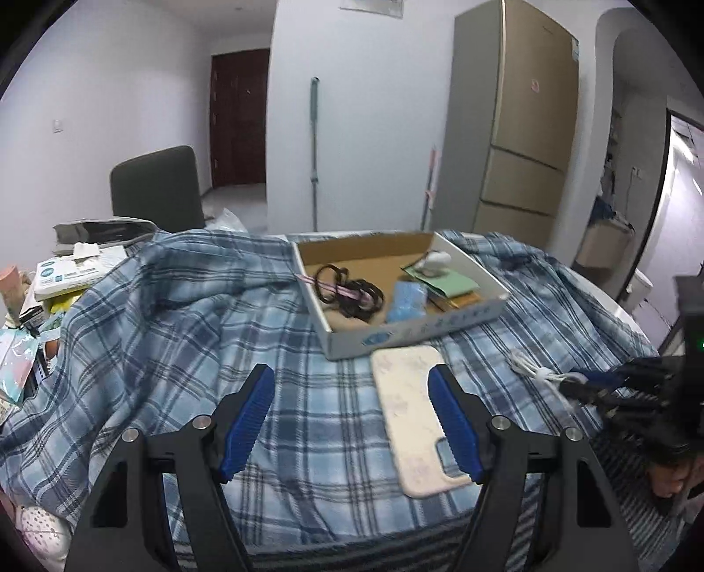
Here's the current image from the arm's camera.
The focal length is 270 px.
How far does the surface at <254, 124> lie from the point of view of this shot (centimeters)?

Approximately 305.8 cm.

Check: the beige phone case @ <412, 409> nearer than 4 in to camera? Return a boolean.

False

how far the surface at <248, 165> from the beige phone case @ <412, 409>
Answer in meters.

Best guess: 4.092 m.

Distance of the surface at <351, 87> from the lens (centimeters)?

I'd estimate 105.5 cm.

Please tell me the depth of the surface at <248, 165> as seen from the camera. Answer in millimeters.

It's 3407 mm away.

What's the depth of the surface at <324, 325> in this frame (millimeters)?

Somewhere near 237 mm.

